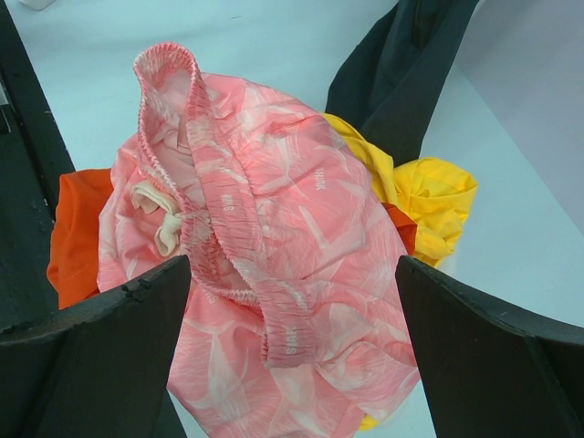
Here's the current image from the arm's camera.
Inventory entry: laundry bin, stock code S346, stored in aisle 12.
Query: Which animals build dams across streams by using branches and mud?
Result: Beavers build dams across streams using branches and mud.
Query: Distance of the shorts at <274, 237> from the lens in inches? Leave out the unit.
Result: 12.0
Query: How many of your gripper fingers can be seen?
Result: Two fingers
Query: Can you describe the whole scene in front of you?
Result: A loose pile of fabric items lies on a pale, smooth surface. A pink patterned garment with a gathered waistband is on top, with orange, yellow and black cloth showing around it. My two dark gripper fingers reach in from the lower left and lower right.
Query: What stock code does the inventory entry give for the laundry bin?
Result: The stock code for the laundry bin is S346.
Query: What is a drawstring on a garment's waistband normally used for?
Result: It is used to tighten or loosen the waist so the garment fits.
